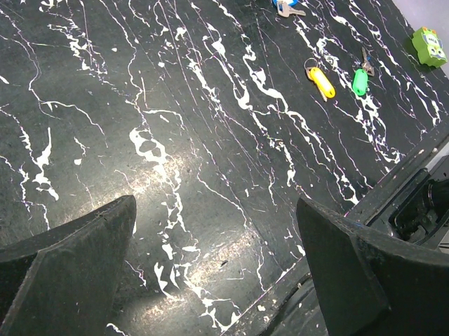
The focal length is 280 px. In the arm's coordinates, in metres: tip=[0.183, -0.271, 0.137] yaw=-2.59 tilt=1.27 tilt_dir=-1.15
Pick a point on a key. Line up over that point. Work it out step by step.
Key: at (285, 10)
Going straight down, the gripper lands at: (168, 232)
Offset right in the picture ≈ 0.144 m
Offset up in the picture ≈ 0.321 m
Picture right, in the arm's axes = (cos(yaw), sin(yaw)) = (cos(-2.59), sin(-2.59)) = (-0.852, -0.524)
Picture up, in the arm's axes = (-sin(yaw), cos(yaw)) = (0.524, -0.852)
Move = offset right × picture right + offset up × picture up = 0.144 × (-0.852, -0.524) + 0.321 × (0.524, -0.852) = (0.046, -0.349) m
Goal = tip + move = (0.183, -0.271) + (0.046, -0.349) = (0.229, -0.620) m
Length of the move = √(0.046² + (-0.349)²) = 0.352 m
Lined up before the move (within 0.02 m)? 0.352 ≥ 0.02, so no
